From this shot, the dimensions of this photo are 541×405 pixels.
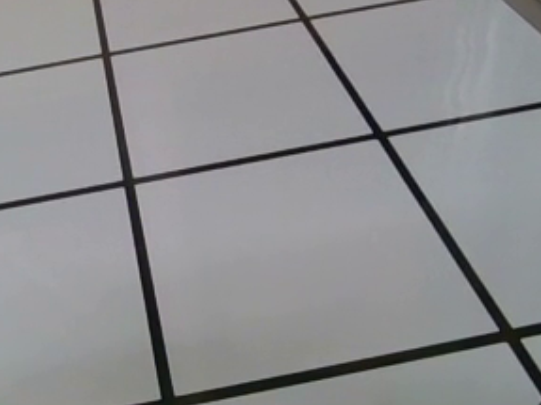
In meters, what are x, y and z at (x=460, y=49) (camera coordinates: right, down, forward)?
(0.085, -0.069, 0.350)

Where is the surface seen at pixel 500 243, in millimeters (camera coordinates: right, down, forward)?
(74, 13, 258)

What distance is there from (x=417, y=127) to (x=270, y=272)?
9.7 cm

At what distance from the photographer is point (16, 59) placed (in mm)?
357

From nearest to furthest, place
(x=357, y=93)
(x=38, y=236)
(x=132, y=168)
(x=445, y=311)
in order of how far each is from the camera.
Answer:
1. (x=445, y=311)
2. (x=38, y=236)
3. (x=132, y=168)
4. (x=357, y=93)

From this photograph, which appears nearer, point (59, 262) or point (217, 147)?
point (59, 262)

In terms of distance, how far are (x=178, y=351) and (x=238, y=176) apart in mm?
84

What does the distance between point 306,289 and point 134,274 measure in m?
0.06

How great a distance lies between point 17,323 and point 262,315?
0.08 meters

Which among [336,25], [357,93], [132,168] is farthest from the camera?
[336,25]

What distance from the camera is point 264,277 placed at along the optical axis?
9.77 inches

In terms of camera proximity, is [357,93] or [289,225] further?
[357,93]

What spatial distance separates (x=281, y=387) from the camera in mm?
217

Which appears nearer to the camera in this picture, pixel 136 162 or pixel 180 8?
pixel 136 162

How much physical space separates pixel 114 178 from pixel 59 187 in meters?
0.02

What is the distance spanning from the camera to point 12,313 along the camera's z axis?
0.24 m

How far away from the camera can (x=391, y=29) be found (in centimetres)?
36.5

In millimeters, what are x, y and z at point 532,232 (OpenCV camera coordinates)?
(85, 10, 262)

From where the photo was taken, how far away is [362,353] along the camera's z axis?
0.23 m

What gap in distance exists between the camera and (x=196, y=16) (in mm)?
383

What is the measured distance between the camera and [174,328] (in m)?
0.23

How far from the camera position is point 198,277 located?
0.25m

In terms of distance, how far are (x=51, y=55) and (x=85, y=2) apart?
5.6 centimetres
